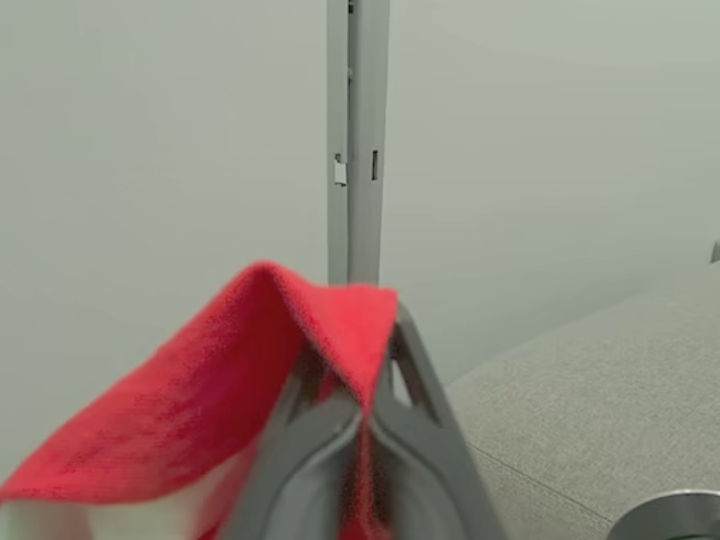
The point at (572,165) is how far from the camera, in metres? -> 1.062 metres
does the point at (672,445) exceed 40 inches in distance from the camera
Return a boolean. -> false
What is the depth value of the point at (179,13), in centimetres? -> 65.3 centimetres
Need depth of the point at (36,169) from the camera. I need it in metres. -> 0.609 metres
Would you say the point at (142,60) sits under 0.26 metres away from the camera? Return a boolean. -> false
